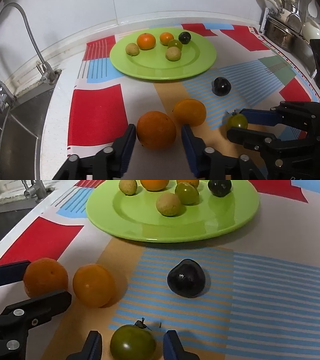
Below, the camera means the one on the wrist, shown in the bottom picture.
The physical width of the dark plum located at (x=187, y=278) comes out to 2.7 centimetres.
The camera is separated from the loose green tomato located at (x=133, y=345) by 11.1 centimetres.
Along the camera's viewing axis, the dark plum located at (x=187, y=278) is 13.8 centimetres out.
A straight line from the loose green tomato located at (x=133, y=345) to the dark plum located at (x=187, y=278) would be 5.9 centimetres long.
